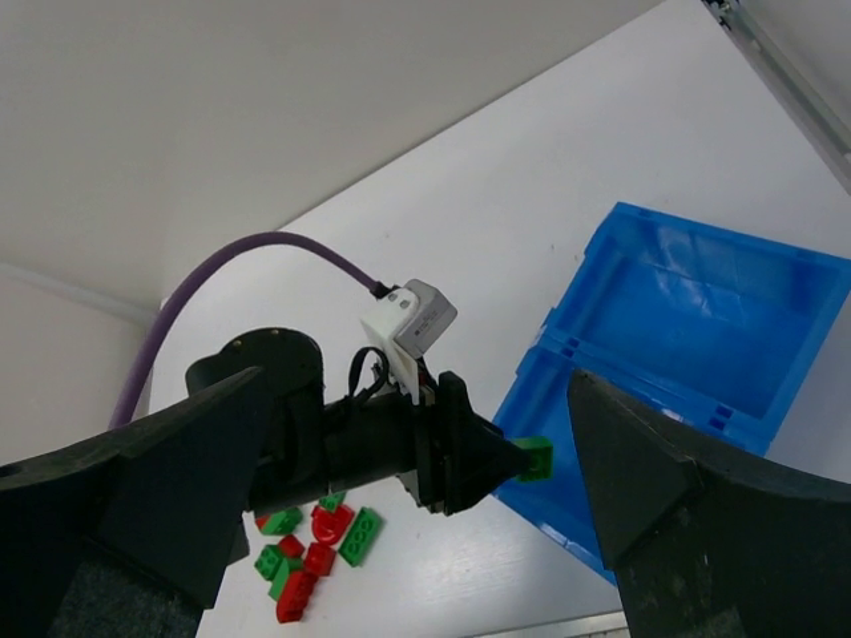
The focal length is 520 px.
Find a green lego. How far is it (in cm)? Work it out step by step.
Location: (367, 524)
Edges: (347, 562), (374, 511)
Size in the image = sqrt((374 - 347)^2 + (562 - 511)^2) = 58 px
Physical size: about 6.7 cm
Distance from the camera = focal length * physical size / size in the image = 520 * 6.7 / 58 = 60.1 cm
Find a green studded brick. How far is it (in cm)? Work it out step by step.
Location: (282, 524)
Edges: (260, 531), (302, 516)
Size in the image = sqrt((302 - 260)^2 + (531 - 516)^2) = 45 px
Physical size: about 5.6 cm
Distance from the camera = focal length * physical size / size in the image = 520 * 5.6 / 45 = 64.7 cm
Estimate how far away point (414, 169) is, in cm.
84.5
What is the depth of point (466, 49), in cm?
73.7
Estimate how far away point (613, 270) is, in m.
0.593
